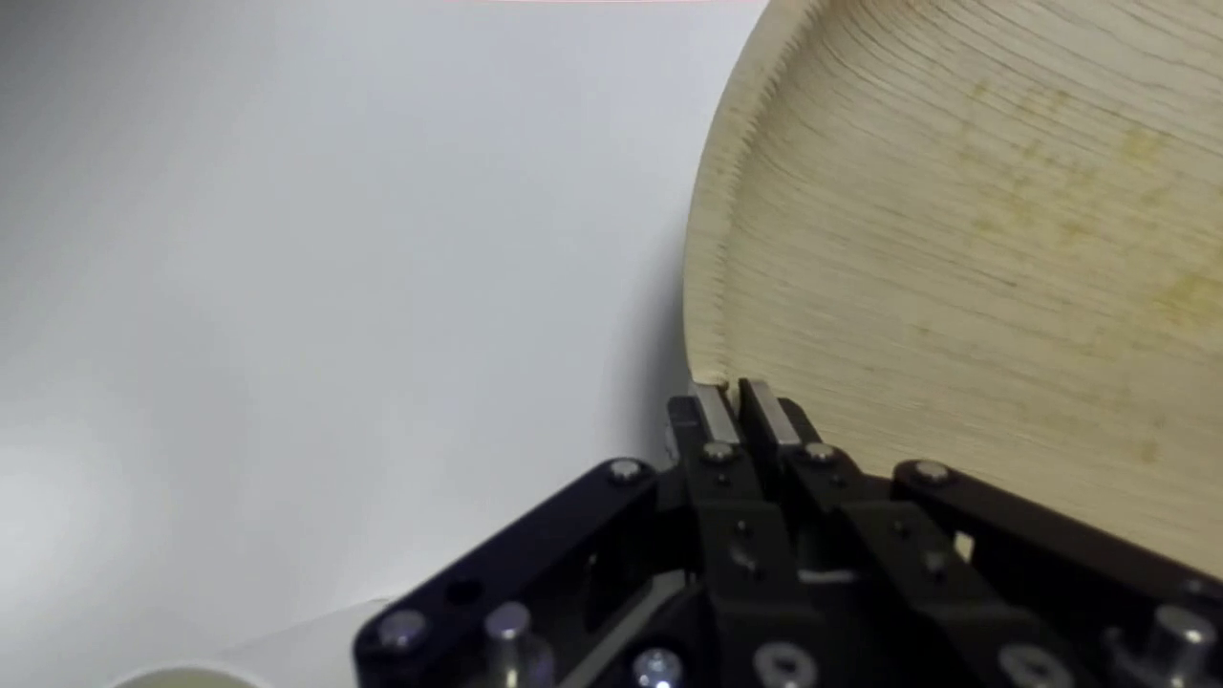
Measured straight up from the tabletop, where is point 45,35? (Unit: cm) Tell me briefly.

Its height is 0.0 centimeters.

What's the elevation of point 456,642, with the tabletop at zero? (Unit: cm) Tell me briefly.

It's 13.8 centimeters up.

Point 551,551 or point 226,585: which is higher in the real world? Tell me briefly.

Point 551,551 is higher.

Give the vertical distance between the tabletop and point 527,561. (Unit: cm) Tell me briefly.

It's 12.2 centimeters up.

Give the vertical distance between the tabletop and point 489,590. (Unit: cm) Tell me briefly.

It's 12.9 centimeters up.

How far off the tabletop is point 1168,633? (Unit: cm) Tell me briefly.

It's 12.0 centimeters up.

